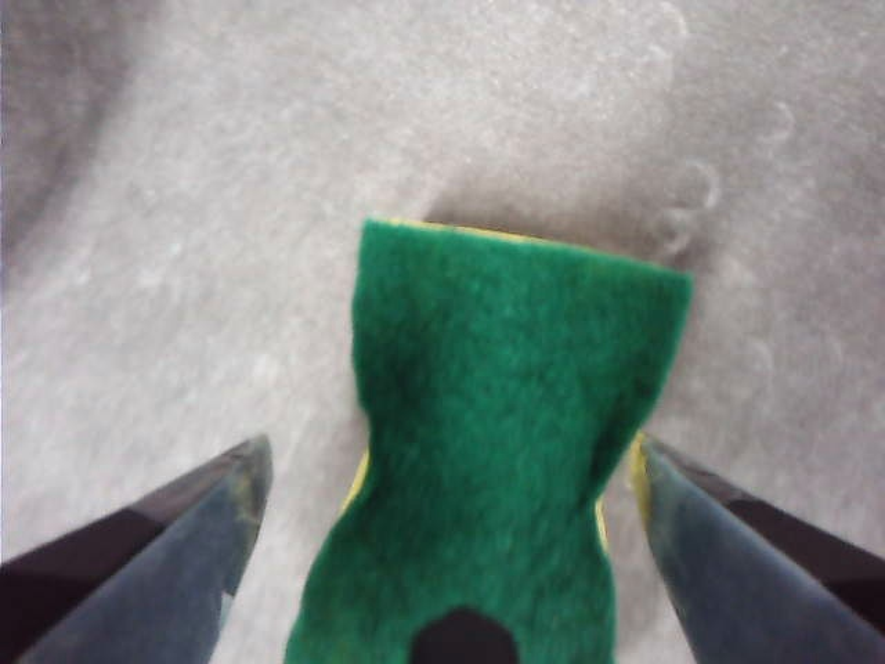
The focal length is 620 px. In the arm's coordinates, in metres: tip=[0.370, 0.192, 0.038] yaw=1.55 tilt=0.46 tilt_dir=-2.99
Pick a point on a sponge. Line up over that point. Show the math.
Sponge: pixel (515, 356)
Spot straight below the gripper: (453, 450)
Error right in the image ≈ 0.014 m
Error up in the image ≈ 0.019 m
Image right, in the arm's axes = (cos(yaw), sin(yaw)) = (cos(1.55), sin(1.55)) = (0.021, 1.000)
Image up, in the arm's axes = (-sin(yaw), cos(yaw)) = (-1.000, 0.021)
Move = error right × image right + error up × image up = 0.014 × (0.021, 1.000) + 0.019 × (-1.000, 0.021) = (-0.019, 0.014) m
Target = tip + move = (0.370, 0.192) + (-0.019, 0.014) = (0.351, 0.206) m
Length of the move = √((-0.019)² + 0.014²) = 0.024 m
Lined up already (within 0.02 m)? 0.024 ≥ 0.02, so no
